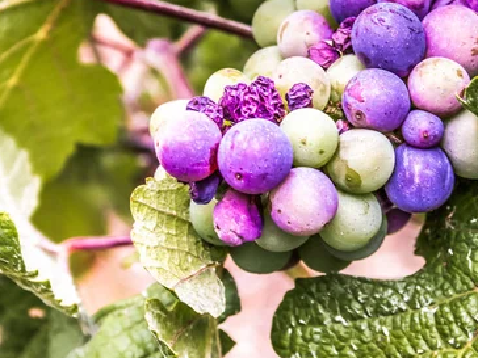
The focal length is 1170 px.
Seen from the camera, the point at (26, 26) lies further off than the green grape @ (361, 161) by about 9.4 cm.
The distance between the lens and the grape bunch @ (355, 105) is 23.1 cm.
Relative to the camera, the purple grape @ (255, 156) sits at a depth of 21.7 cm.
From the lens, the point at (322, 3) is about 26.4 cm away.
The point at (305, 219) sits 22.5 cm from the camera.
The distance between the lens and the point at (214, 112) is 22.5 cm.
